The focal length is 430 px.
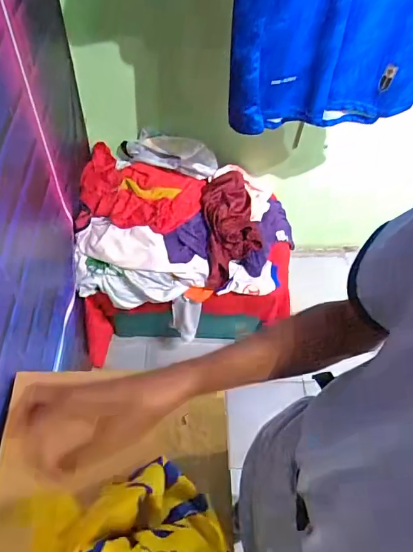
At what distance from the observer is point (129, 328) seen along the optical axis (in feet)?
5.304

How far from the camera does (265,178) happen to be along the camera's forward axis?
159.1 cm

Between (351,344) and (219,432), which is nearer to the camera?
(351,344)

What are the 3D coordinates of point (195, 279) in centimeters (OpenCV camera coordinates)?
(-3.3, 1.0, 128.7)

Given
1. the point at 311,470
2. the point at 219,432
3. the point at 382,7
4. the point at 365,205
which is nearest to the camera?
the point at 311,470

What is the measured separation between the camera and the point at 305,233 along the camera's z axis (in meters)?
1.904

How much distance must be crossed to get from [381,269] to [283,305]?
1054 millimetres

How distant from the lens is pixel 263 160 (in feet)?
4.952

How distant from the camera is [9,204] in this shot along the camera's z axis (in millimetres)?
1061

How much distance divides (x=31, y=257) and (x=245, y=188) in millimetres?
685

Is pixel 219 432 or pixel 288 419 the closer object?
pixel 288 419

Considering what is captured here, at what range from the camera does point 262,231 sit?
1.425 meters

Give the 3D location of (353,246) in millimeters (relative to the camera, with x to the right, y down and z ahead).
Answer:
(697, -139, 2031)

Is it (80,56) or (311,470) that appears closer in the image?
(311,470)

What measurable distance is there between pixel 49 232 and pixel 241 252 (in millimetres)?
576

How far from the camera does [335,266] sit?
2.047 m

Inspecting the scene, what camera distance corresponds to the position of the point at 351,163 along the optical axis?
1719 mm

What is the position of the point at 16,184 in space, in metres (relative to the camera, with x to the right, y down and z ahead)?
(-0.468, -0.224, 1.049)

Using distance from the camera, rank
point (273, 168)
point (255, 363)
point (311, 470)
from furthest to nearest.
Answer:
point (273, 168) > point (255, 363) > point (311, 470)

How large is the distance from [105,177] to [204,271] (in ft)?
1.432

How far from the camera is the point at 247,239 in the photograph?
135.6cm

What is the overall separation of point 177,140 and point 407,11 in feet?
2.242

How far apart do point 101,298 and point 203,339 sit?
0.498 metres
